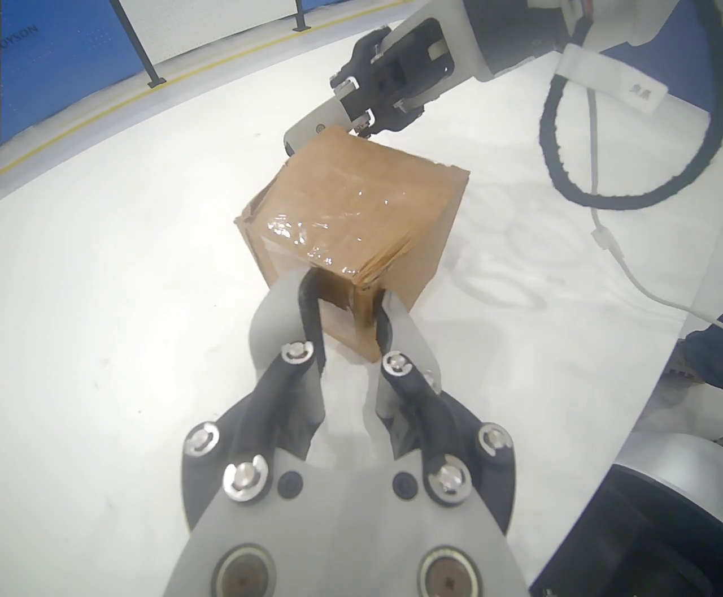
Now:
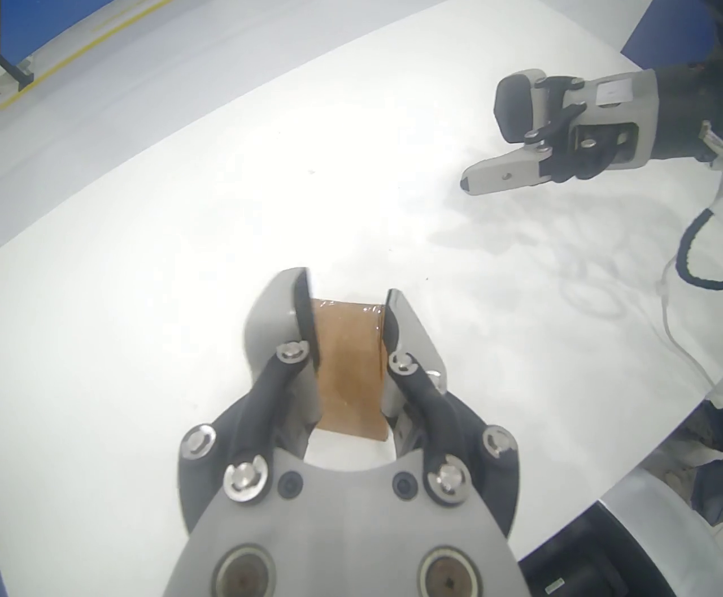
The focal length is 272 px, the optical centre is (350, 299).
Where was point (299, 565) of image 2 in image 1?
on the gripper
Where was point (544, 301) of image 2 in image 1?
[512, 189]
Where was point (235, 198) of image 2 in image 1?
[177, 165]
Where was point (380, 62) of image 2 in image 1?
[316, 65]
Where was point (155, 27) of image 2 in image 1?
[118, 121]
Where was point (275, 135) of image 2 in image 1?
[220, 118]
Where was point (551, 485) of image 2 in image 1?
[599, 362]
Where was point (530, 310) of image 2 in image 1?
[500, 197]
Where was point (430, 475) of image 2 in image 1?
on the gripper
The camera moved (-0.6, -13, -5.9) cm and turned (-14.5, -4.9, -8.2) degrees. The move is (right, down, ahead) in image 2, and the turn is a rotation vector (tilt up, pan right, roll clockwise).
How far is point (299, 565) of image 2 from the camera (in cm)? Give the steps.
Same point in image 1: it moves with the camera, so can't triangulate
Depth by eye ≈ 4.7 cm
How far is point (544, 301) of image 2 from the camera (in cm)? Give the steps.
Same point in image 1: (512, 189)
Lens distortion: small
With the camera's turn undone = (512, 189) rotated by (14.5, 4.9, 8.2) degrees = (596, 120)
Shift in y = 120 - 301 = -181 px
Pixels from centre = 120 - 299 = -179 px
Depth = (focal length * move down - pixels from centre * move ahead) / shift = (272 * (-13) - (-179) * (-5.9)) / (-181) = (-3536 - 1056.1) / (-181) = -4592.1 / (-181) = 25.4 cm
